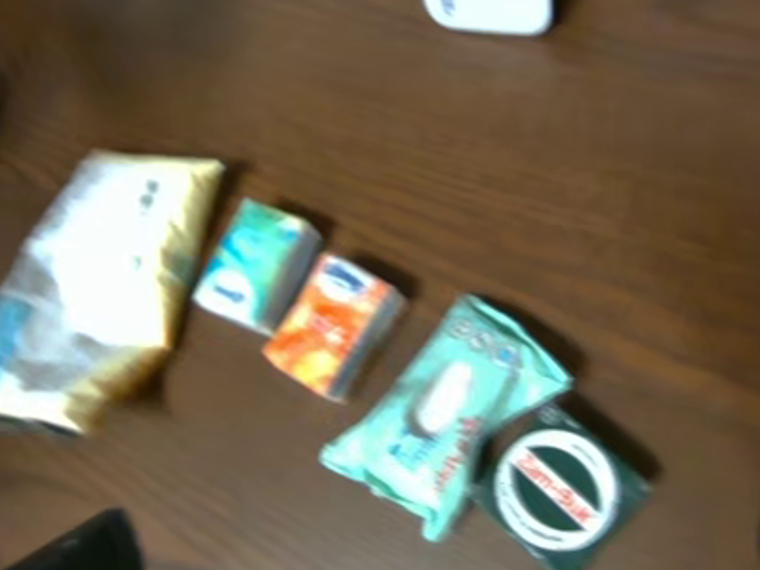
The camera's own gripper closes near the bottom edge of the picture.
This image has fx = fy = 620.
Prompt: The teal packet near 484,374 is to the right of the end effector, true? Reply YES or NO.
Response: YES.

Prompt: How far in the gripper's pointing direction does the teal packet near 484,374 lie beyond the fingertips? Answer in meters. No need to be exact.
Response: 0.20 m.

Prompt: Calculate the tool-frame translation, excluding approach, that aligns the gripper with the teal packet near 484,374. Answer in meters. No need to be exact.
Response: Right 0.02 m and down 0.08 m.

